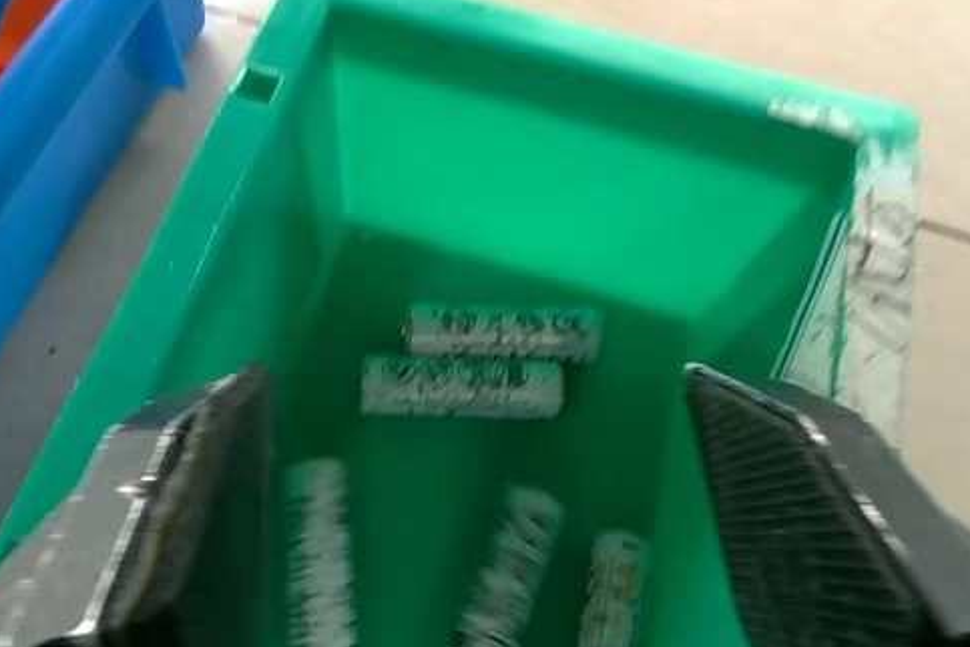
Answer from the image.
Would the small silver-grey battery @ [440, 328] make it through a 0.03 meters-wide passage? (yes/no) Answer: yes
Give an estimate of the overall length of the small silver-grey battery @ [440, 328]. Answer: 0.049 meters
So how far away from us is the small silver-grey battery @ [440, 328] in this picture? Answer: 0.194 meters
How far is the green bin @ [408, 93] located from the small silver-grey battery @ [440, 328]? Answer: 0.058 meters
